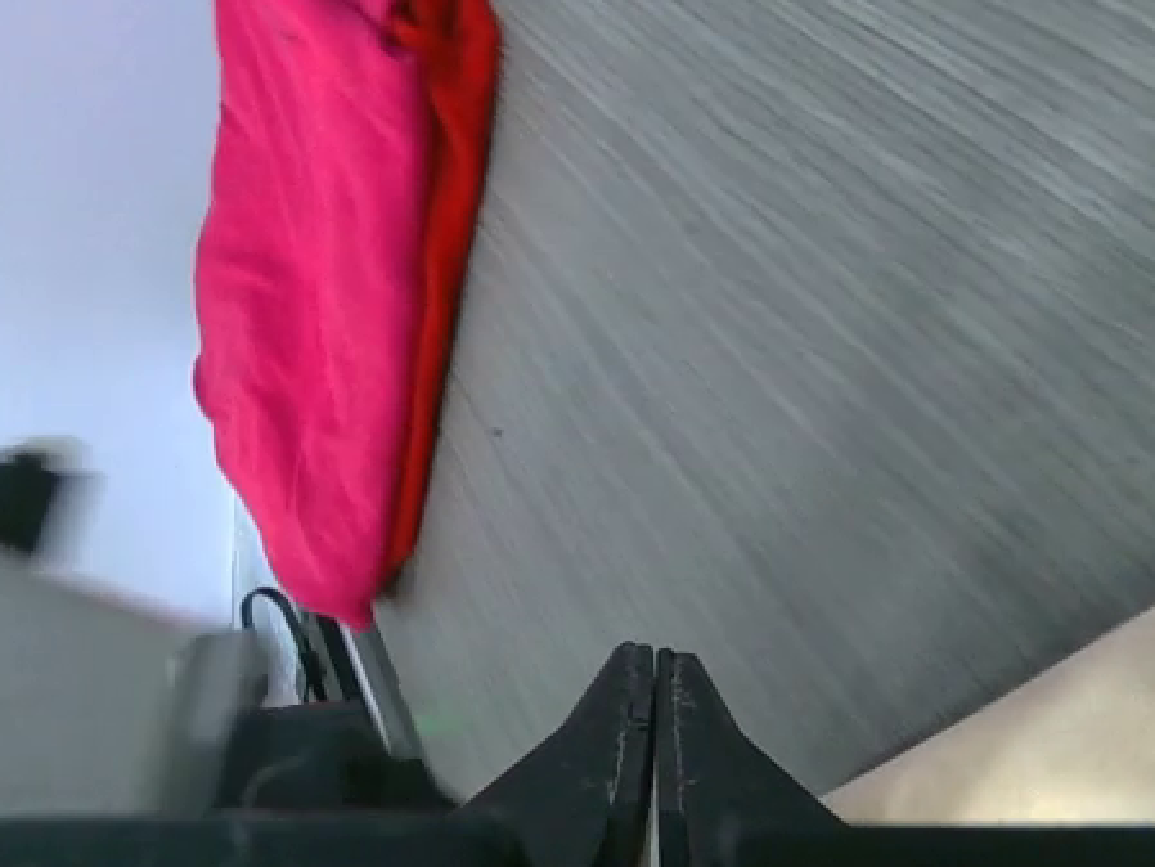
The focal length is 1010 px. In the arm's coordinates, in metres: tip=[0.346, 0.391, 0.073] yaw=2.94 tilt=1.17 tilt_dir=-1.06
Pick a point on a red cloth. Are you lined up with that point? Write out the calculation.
Red cloth: at (443, 21)
Spot straight below the gripper: (915, 635)
Gap right in the picture: about -0.178 m
Gap up in the picture: about 0.160 m
Picture right, in the arm's axes = (cos(yaw), sin(yaw)) = (cos(2.94), sin(2.94)) = (-0.980, 0.200)
Picture up, in the arm's axes = (-sin(yaw), cos(yaw)) = (-0.200, -0.980)
Move = gap right * picture right + gap up * picture up = -0.178 * (-0.980, 0.200) + 0.160 * (-0.200, -0.980) = (0.142, -0.192) m
Target = tip + move = (0.346, 0.391) + (0.142, -0.192) = (0.488, 0.199) m
Distance to move = sqrt(0.142^2 + (-0.192)^2) = 0.239 m
Lined up (within 0.02 m)? 0.239 >= 0.02, so no
